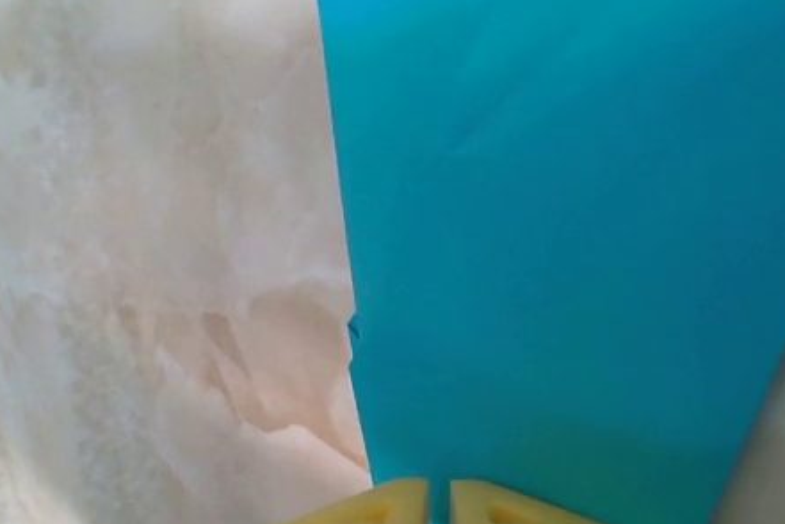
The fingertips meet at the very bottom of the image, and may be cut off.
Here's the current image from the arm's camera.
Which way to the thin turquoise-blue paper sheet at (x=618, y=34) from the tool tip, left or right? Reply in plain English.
Measured against the claw, the thin turquoise-blue paper sheet at (x=618, y=34) lies right.
